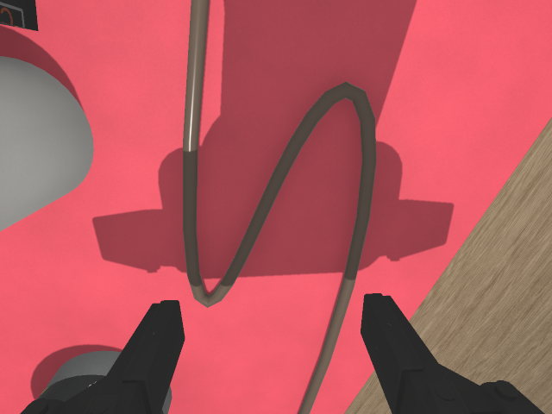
Need to know: does aligning with the surface at (x=477, y=187) require a leftward move of the jaws?
Answer: Nope
to reach the surface at (x=192, y=113) do the jaws go right?
Answer: Nope
Can you see if the surface at (x=322, y=338) is left of the fingertips?
Answer: Nope
How much up or down, in gripper terms, separates the jaws' aim from the surface at (x=192, y=113)?
Answer: 3 inches up
